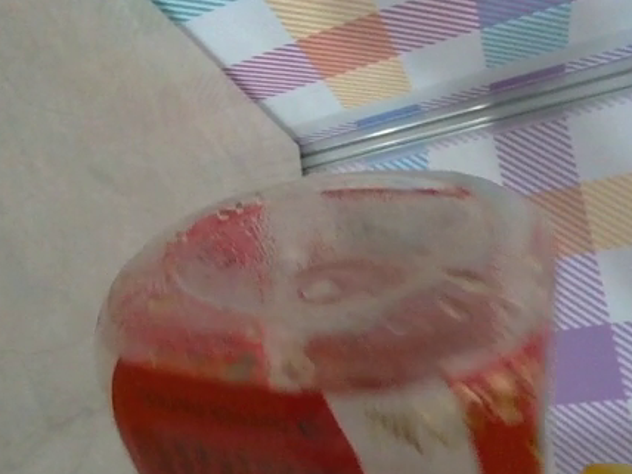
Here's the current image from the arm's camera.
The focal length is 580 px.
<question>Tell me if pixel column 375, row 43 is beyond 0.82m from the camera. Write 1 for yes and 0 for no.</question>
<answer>0</answer>
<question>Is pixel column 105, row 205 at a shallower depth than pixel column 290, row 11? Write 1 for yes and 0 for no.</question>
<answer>1</answer>
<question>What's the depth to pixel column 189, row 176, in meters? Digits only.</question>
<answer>0.499</answer>
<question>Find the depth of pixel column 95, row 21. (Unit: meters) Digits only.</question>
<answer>0.411</answer>
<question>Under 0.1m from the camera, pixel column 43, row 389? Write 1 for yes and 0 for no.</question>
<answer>0</answer>
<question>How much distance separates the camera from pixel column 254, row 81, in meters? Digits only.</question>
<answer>0.662</answer>
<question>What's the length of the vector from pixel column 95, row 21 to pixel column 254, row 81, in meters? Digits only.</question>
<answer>0.267</answer>
